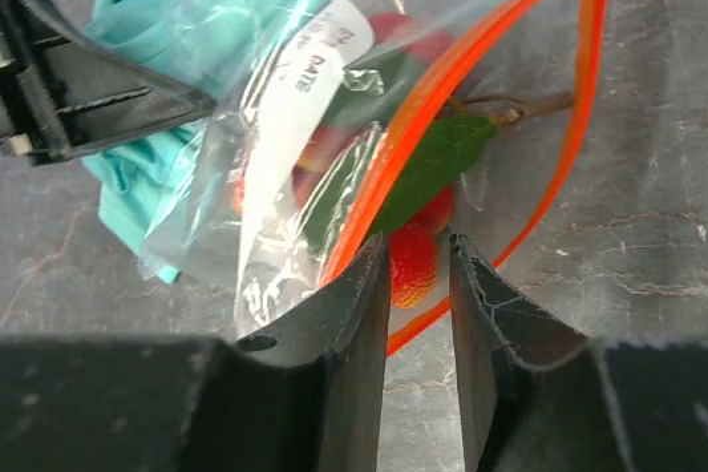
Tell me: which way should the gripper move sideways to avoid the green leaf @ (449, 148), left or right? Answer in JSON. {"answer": "left"}
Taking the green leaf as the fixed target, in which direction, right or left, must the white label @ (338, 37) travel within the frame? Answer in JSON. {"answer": "right"}
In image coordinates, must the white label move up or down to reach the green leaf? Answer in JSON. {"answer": "down"}
